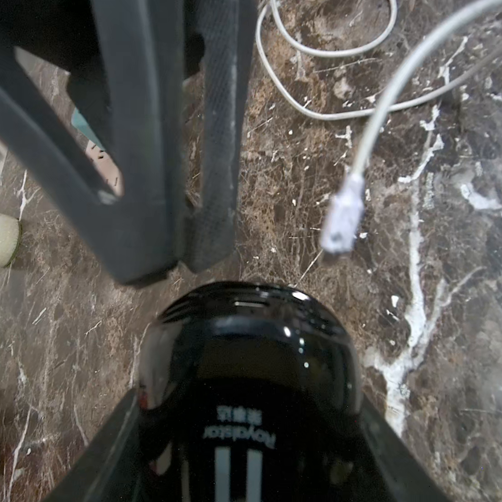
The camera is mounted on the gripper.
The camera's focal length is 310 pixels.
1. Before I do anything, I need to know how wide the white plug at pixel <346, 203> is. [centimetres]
2.1 centimetres.
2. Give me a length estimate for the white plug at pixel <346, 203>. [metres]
0.049 metres.
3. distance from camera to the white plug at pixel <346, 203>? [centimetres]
19.5 centimetres.
